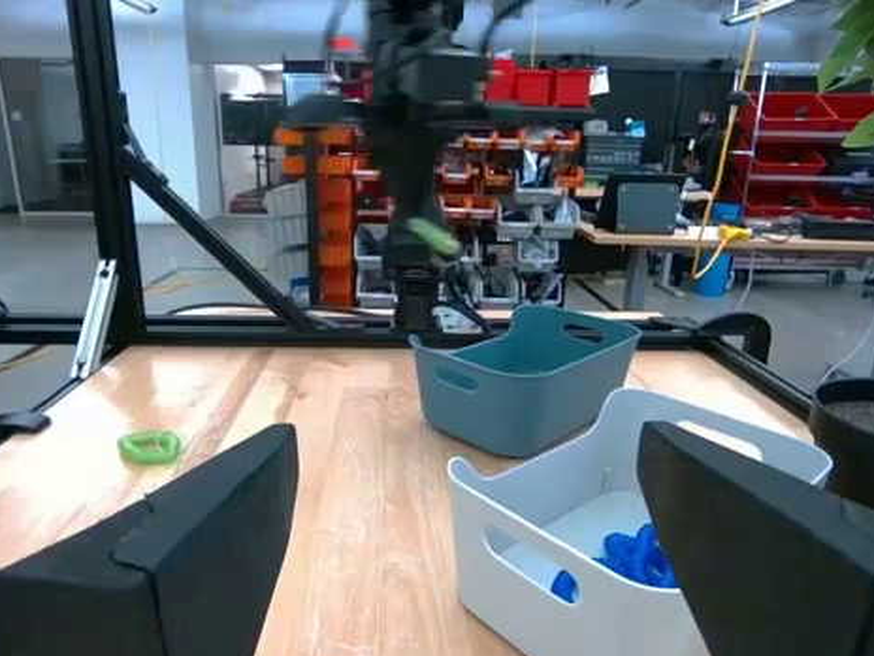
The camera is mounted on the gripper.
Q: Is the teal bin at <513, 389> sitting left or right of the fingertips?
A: From what I can see, right.
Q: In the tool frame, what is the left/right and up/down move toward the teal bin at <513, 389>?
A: The gripper should go 7.2 cm right and 14.1 cm down.
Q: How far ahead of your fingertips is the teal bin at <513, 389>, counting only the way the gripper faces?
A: Approx. 32.7 cm.
